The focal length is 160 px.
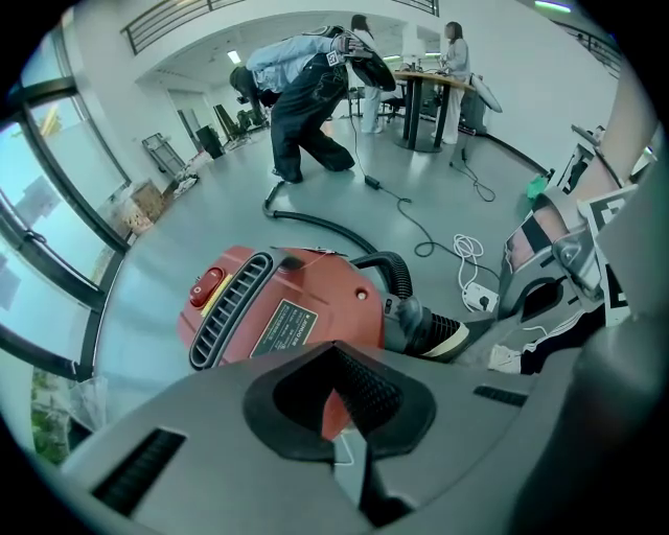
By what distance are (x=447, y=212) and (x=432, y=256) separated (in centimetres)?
37.6

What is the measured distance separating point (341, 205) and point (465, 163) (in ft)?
4.74

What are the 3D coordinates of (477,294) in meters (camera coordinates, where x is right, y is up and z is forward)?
(0.587, -0.115, 0.515)

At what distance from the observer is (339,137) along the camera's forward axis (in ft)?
5.68

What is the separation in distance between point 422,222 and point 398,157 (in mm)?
881

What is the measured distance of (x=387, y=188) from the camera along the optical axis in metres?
0.95

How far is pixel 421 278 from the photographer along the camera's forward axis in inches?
23.69

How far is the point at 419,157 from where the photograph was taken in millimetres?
1202

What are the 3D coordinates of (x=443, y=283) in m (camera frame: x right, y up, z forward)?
(0.456, -0.073, 0.580)

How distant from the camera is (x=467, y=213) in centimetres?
77.0

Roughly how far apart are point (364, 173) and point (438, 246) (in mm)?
767

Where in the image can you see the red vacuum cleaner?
(294, 308)

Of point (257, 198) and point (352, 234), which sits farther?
point (257, 198)

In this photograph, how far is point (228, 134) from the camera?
4.85 metres

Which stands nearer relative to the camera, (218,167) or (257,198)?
(257,198)

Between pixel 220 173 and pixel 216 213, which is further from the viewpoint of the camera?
pixel 220 173

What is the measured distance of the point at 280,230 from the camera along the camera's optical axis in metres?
0.83

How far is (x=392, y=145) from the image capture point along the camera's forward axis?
4.544ft
